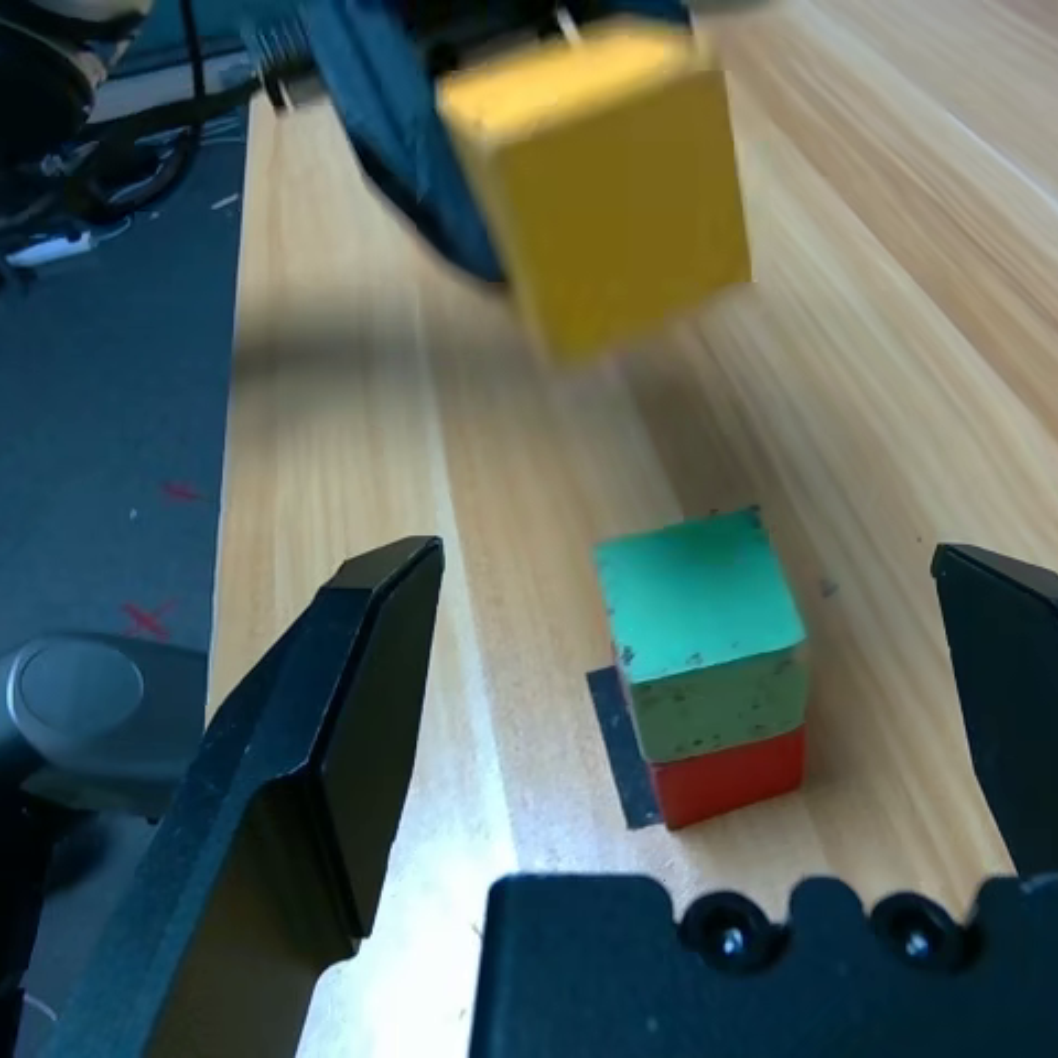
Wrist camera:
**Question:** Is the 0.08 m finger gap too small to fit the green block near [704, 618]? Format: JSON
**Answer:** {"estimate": false}

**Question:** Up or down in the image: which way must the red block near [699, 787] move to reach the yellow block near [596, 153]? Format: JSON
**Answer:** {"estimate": "up"}

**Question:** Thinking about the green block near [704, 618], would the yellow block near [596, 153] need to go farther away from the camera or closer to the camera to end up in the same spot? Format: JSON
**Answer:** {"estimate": "farther"}

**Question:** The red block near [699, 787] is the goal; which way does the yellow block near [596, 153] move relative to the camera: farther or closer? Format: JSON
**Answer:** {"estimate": "farther"}

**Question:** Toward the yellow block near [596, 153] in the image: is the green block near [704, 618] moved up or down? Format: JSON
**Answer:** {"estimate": "up"}

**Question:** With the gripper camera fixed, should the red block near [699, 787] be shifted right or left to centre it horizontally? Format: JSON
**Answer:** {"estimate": "left"}

